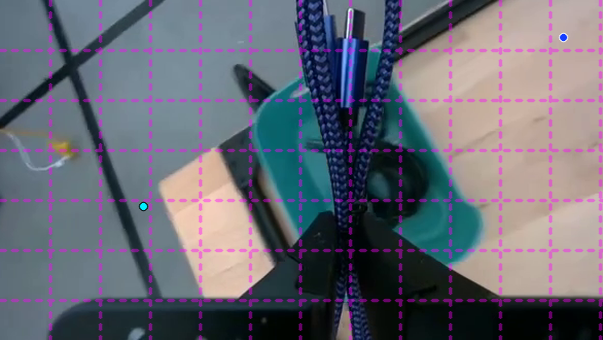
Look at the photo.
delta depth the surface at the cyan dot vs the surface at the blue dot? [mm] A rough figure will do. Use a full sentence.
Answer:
The surface at the cyan dot is more remote from the camera than the surface at the blue dot by 1085 mm.
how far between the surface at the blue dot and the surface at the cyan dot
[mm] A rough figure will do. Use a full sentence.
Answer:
The surface at the cyan dot lies at a distance from the surface at the blue dot of about 1435 mm.
